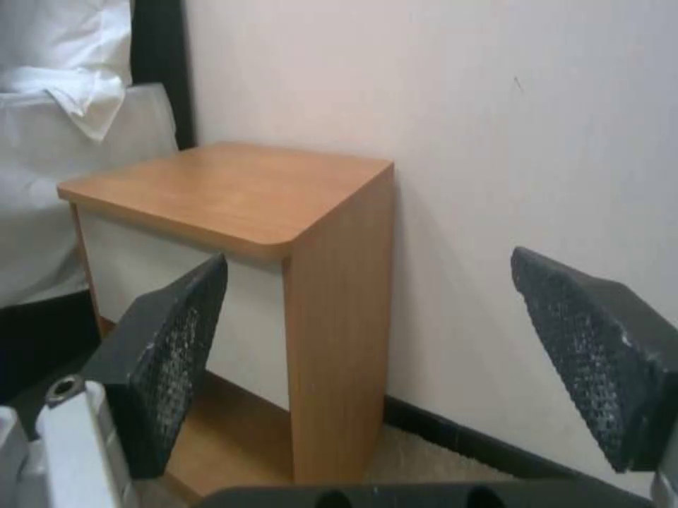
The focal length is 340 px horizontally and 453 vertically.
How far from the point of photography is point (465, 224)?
1.908ft

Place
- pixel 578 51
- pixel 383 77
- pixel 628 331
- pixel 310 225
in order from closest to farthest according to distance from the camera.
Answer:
pixel 628 331
pixel 310 225
pixel 578 51
pixel 383 77

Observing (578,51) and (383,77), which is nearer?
(578,51)

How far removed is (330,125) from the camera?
640 mm

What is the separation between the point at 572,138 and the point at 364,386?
436 millimetres

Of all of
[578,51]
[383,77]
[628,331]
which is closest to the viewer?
[628,331]

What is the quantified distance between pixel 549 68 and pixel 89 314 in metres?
0.837

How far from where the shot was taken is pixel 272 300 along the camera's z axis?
36.8 centimetres

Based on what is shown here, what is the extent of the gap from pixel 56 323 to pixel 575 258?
87.7 centimetres

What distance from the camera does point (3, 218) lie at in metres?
0.478

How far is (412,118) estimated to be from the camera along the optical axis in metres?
0.573

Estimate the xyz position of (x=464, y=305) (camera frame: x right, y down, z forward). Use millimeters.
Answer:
(226, 73, 622)

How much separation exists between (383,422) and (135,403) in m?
0.748

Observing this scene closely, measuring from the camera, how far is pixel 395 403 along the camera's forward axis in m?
0.743

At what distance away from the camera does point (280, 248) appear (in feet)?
1.092

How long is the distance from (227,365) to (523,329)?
486 mm

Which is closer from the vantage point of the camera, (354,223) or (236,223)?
(236,223)

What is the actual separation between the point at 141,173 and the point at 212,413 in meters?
0.378

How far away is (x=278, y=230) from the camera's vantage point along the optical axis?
0.354 meters

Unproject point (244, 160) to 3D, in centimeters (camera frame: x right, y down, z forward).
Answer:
(-17.0, -12.3, 60.7)

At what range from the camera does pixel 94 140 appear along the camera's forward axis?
575mm

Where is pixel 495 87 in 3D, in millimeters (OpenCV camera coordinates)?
(233, -186, 510)
